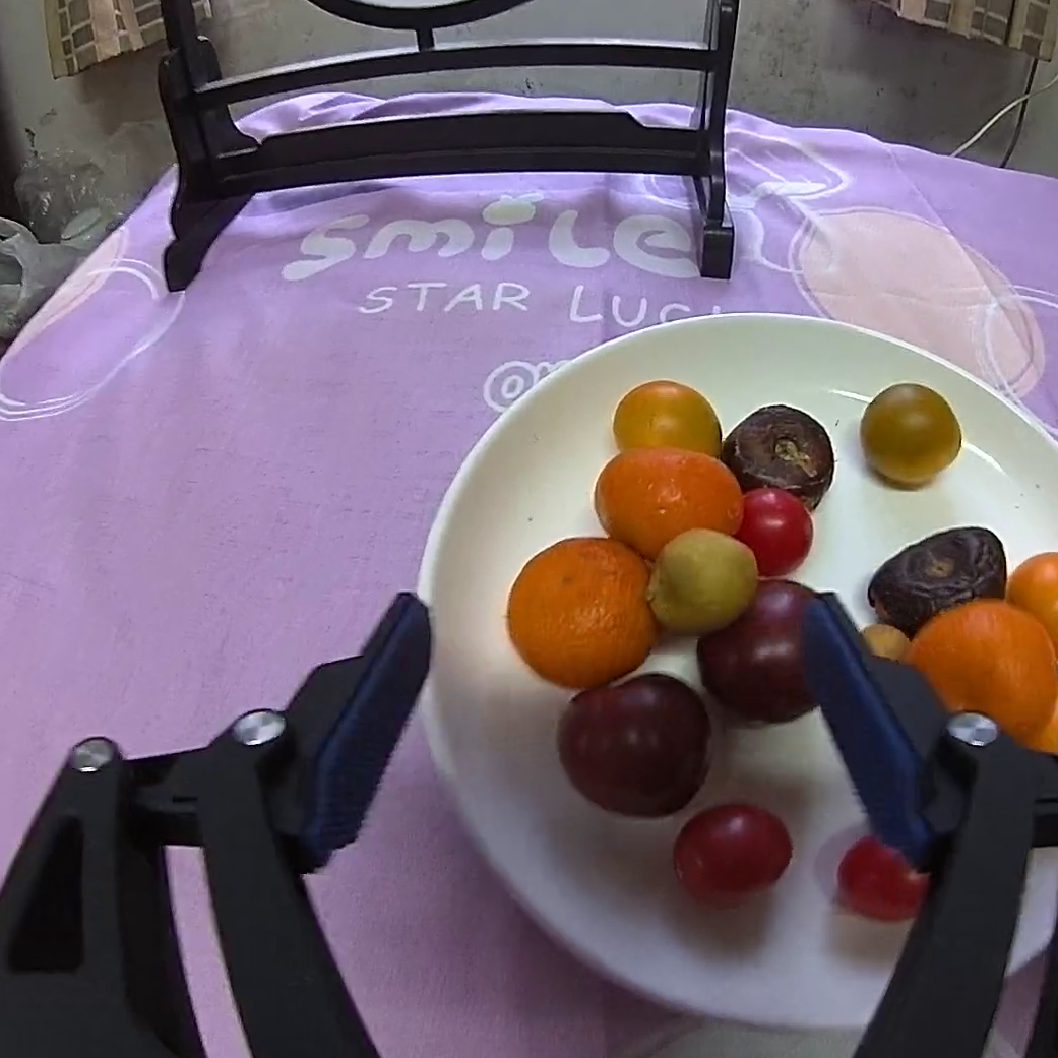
Operator: Check whether the greenish-yellow fruit @ (703, 582) measures more than 1 centimeter from side to side.
Robot: Yep
Operator: What depth would a depth sensor at the camera report for the greenish-yellow fruit @ (703, 582)? [centimetres]
Robot: 14.7 centimeters
